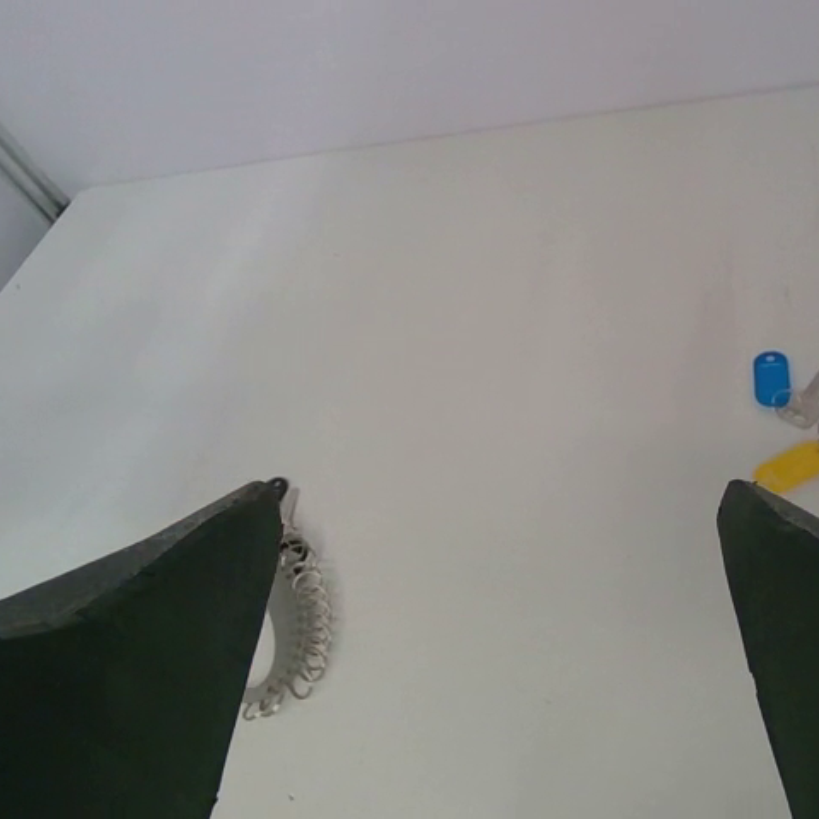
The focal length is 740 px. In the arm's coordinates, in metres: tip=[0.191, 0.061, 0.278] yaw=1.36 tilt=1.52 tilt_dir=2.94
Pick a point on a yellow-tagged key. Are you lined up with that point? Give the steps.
Yellow-tagged key: pixel (794, 466)
Going straight down, the gripper lands at: (652, 759)
Offset right in the picture ~ 0.105 m
Offset up in the picture ~ 0.154 m
Picture right, in the arm's axes = (cos(yaw), sin(yaw)) = (cos(1.36), sin(1.36)) = (0.209, 0.978)
Picture up, in the arm's axes = (-sin(yaw), cos(yaw)) = (-0.978, 0.209)
Move = offset right * picture right + offset up * picture up = 0.105 * (0.209, 0.978) + 0.154 * (-0.978, 0.209) = (-0.129, 0.135) m
Target = tip + move = (0.191, 0.061) + (-0.129, 0.135) = (0.062, 0.196) m
Length of the move = sqrt((-0.129)**2 + 0.135**2) = 0.187 m
Lined up (within 0.02 m)? 0.187 >= 0.02, so no
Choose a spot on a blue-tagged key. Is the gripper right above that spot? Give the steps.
Blue-tagged key: pixel (772, 377)
Going straight down, the gripper lands at: (652, 759)
Offset right in the picture ~ 0.106 m
Offset up in the picture ~ 0.224 m
Picture right, in the arm's axes = (cos(yaw), sin(yaw)) = (cos(1.36), sin(1.36)) = (0.209, 0.978)
Picture up, in the arm's axes = (-sin(yaw), cos(yaw)) = (-0.978, 0.209)
Move = offset right * picture right + offset up * picture up = 0.106 * (0.209, 0.978) + 0.224 * (-0.978, 0.209) = (-0.197, 0.150) m
Target = tip + move = (0.191, 0.061) + (-0.197, 0.150) = (-0.006, 0.211) m
Length of the move = sqrt((-0.197)**2 + 0.150**2) = 0.248 m
Lined up (within 0.02 m)? 0.248 >= 0.02, so no
